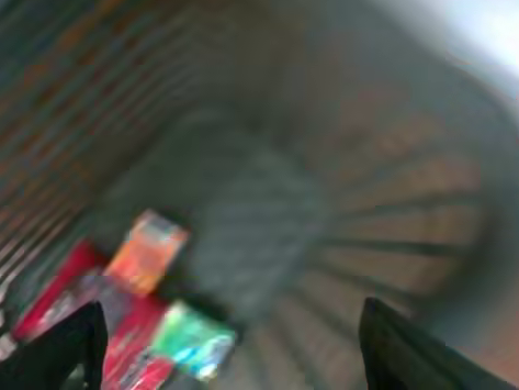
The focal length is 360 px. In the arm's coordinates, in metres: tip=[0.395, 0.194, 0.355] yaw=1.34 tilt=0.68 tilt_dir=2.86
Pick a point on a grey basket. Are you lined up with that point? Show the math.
Grey basket: pixel (378, 214)
Where the gripper would land if it went straight down: (224, 284)
Gap right in the picture ≈ 0.193 m
Gap up in the picture ≈ 0.087 m
Picture right, in the arm's axes = (cos(yaw), sin(yaw)) = (cos(1.34), sin(1.34)) = (0.229, 0.973)
Picture up, in the arm's axes = (-sin(yaw), cos(yaw)) = (-0.973, 0.229)
Move = gap right × picture right + gap up × picture up = 0.193 × (0.229, 0.973) + 0.087 × (-0.973, 0.229) = (-0.040, 0.208) m
Target = tip + move = (0.395, 0.194) + (-0.040, 0.208) = (0.355, 0.402) m
Distance to move = √((-0.040)² + 0.208²) = 0.212 m
Lined up (within 0.02 m)? 0.212 ≥ 0.02, so no
